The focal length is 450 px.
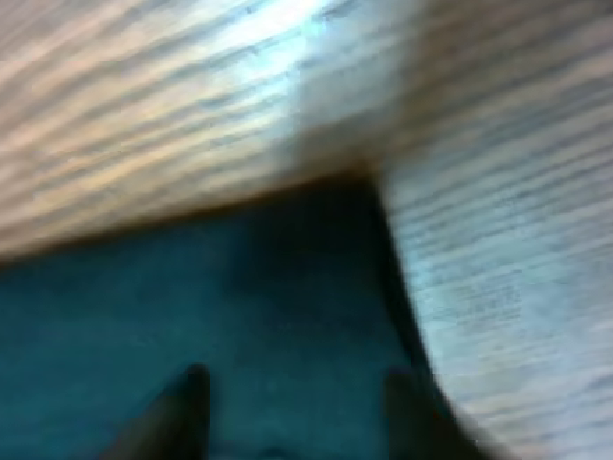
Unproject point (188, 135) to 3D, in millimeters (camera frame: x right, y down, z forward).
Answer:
(-34, -27, 128)

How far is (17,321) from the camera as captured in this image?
17.2 centimetres

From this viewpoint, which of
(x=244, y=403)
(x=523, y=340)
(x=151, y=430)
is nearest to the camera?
(x=151, y=430)

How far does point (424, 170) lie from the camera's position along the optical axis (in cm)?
12.2

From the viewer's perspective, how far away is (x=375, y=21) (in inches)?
4.16

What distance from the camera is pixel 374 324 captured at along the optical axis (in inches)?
5.70

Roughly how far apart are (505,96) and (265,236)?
0.074 meters

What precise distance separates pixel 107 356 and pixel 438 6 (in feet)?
0.529

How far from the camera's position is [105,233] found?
151 mm

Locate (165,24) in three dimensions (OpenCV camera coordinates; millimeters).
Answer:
(-36, -53, 114)

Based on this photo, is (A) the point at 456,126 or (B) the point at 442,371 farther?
(B) the point at 442,371

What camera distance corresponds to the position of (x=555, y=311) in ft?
0.451

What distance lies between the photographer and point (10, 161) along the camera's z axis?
0.468 feet

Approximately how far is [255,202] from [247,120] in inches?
0.99

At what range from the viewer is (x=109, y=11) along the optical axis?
0.115 meters

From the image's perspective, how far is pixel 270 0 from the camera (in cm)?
10.7

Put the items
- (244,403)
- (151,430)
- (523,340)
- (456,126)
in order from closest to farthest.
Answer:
(151,430) < (456,126) < (523,340) < (244,403)

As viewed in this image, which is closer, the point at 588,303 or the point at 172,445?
the point at 172,445

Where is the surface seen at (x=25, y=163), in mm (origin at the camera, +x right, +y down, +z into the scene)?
(-91, -21, 142)

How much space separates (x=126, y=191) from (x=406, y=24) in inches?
3.75

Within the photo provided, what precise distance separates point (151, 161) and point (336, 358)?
8.9cm

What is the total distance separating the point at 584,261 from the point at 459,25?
0.244ft
